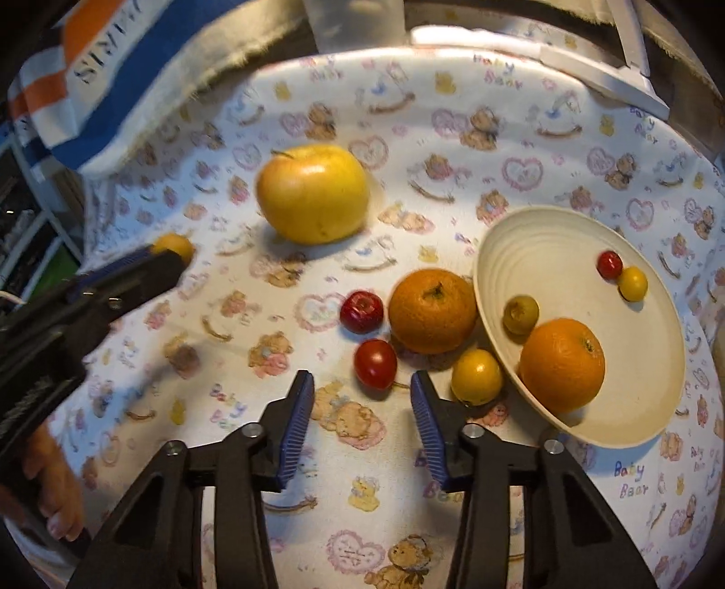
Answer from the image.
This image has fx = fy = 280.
Measure how far the yellow tomato at (477, 376) and the small red apple-like fruit at (361, 311) are from each other.
A: 2.9 inches B: 6.4 inches C: 9.5 inches D: 4.3 inches
Answer: A: 2.9 inches
Where along the depth axis is the small red apple-like fruit at (361, 311), counting from the camera?
A: 3.9 inches B: 6.3 inches
Answer: B: 6.3 inches
Okay, the surface at (289, 408) versus the yellow tomato at (477, 376): which one's closer to the camera?
A: the yellow tomato at (477, 376) B: the surface at (289, 408)
Answer: B: the surface at (289, 408)
Verify: the red cherry tomato at (375, 364) has smaller depth from the camera than the surface at (317, 108).
A: Yes B: No
Answer: A: Yes
Can you tell how much farther the camera is from the surface at (316, 290) than from the surface at (444, 404)?
A: 16.7 inches B: 4.1 inches C: 8.3 inches
Answer: B: 4.1 inches
